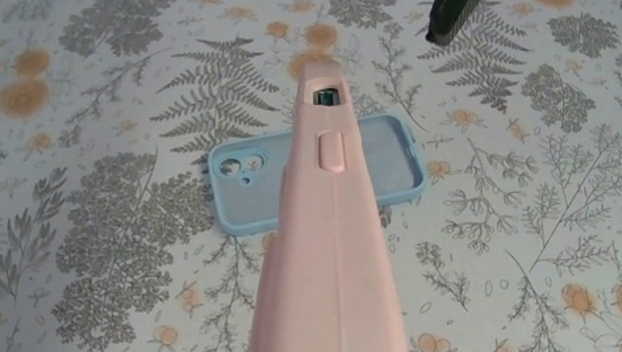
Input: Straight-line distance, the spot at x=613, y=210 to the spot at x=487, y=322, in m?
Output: 0.136
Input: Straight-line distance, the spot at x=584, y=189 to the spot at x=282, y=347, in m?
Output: 0.413
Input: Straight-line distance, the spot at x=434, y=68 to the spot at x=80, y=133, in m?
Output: 0.294
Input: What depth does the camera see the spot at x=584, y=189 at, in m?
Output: 0.420
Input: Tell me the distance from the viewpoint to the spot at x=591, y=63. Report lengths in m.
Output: 0.496
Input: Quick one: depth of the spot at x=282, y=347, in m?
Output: 0.062
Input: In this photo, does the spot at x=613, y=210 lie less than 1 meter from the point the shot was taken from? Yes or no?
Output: yes
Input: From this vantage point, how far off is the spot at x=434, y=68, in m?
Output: 0.490
